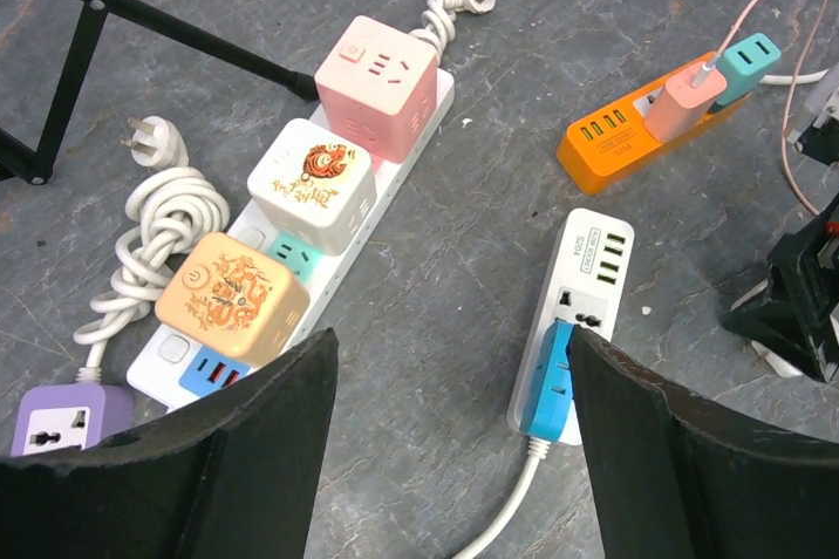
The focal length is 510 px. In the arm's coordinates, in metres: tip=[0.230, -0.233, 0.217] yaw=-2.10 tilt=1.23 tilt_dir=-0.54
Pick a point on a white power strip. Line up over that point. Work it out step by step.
White power strip: pixel (162, 362)
Going straight down, the gripper lands at: (444, 412)
Gap right in the picture ≈ -0.175 m
Gap up in the picture ≈ 0.025 m
Picture right, in the arm's axes = (cos(yaw), sin(yaw)) = (cos(-2.10), sin(-2.10)) = (-0.505, -0.863)
Picture up, in the arm's axes = (-sin(yaw), cos(yaw)) = (0.863, -0.505)
Move = gap right × picture right + gap up × picture up = -0.175 × (-0.505, -0.863) + 0.025 × (0.863, -0.505) = (0.110, 0.138) m
Target = tip + move = (0.230, -0.233) + (0.110, 0.138) = (0.340, -0.095) m
Length of the move = √(0.110² + 0.138²) = 0.176 m
Lined up before moving (within 0.02 m)? 0.176 ≥ 0.02, so no
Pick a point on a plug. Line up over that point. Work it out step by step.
Plug: pixel (72, 415)
Going straight down, the gripper lands at: (444, 412)
Gap right in the picture ≈ -0.222 m
Gap up in the picture ≈ -0.006 m
Picture right, in the arm's axes = (cos(yaw), sin(yaw)) = (cos(-2.10), sin(-2.10)) = (-0.505, -0.863)
Picture up, in the arm's axes = (-sin(yaw), cos(yaw)) = (0.863, -0.505)
Move = gap right × picture right + gap up × picture up = -0.222 × (-0.505, -0.863) + (-0.006) × (0.863, -0.505) = (0.107, 0.195) m
Target = tip + move = (0.230, -0.233) + (0.107, 0.195) = (0.337, -0.038) m
Length of the move = √(0.107² + 0.195²) = 0.222 m
Lined up before moving (within 0.02 m)? 0.222 ≥ 0.02, so no
